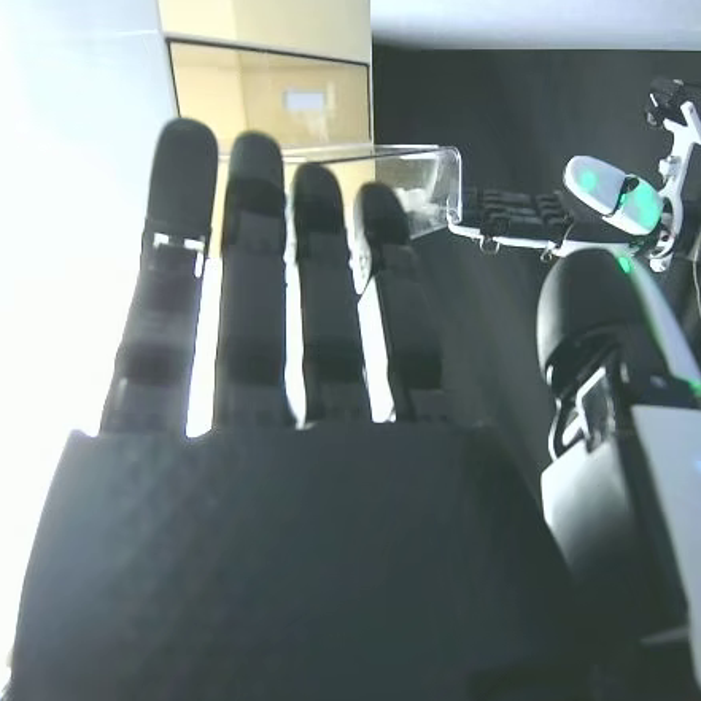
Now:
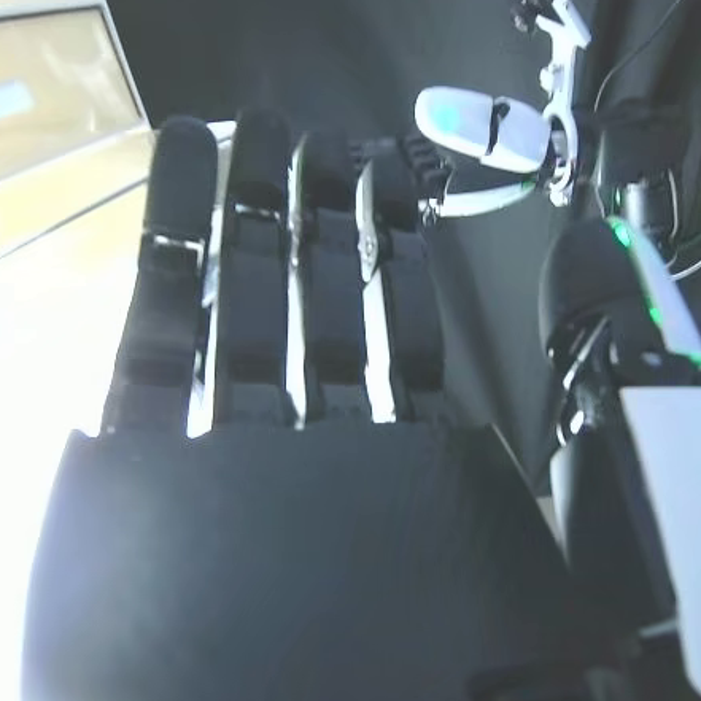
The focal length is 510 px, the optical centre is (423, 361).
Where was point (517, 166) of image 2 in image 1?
[631, 229]
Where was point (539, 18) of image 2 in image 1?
[667, 120]
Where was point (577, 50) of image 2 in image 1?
[694, 146]
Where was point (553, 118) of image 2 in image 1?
[665, 199]
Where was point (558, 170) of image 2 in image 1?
[661, 242]
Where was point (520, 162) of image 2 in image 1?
[634, 227]
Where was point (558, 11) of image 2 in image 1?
[684, 114]
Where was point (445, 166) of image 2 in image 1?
[569, 217]
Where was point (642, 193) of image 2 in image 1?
out of view
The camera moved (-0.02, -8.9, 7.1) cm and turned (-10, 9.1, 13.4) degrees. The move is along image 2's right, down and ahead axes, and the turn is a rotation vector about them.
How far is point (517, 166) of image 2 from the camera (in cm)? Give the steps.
Same point in image 1: (631, 229)
Lens distortion: small
With the camera's turn undone = (631, 229) rotated by (10, -9.1, -13.4) degrees = (506, 100)
Parallax in y = 100 - 166 = -66 px
Pixels from centre = 100 - 361 = -261 px
Depth = (focal length · move down - pixels from centre · move ahead) / parallax = (510 · (-8.9) - (-261) · 7.1) / (-66) = (-4539 - (-1853.1)) / (-66) = -2685.9 / (-66) = 40.7 cm
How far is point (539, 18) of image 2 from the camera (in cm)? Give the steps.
Same point in image 1: (667, 120)
Lens distortion: too large to triangulate
Depth by eye ≈ 36.9 cm
